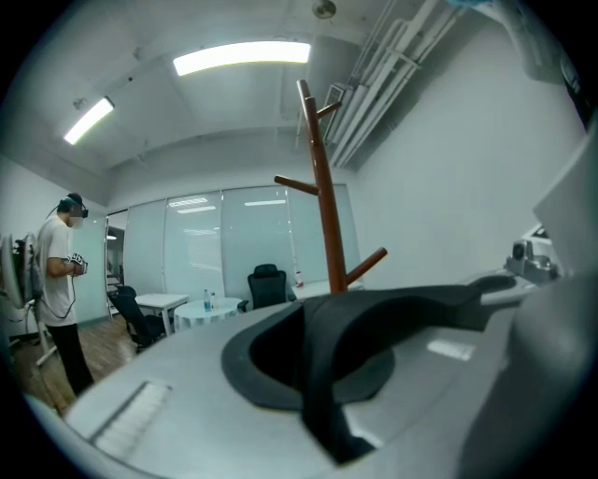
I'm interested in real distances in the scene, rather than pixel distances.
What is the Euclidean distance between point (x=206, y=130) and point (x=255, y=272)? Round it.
approximately 2.5 m
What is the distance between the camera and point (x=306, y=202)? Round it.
approximately 2.3 m
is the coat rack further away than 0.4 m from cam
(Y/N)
N
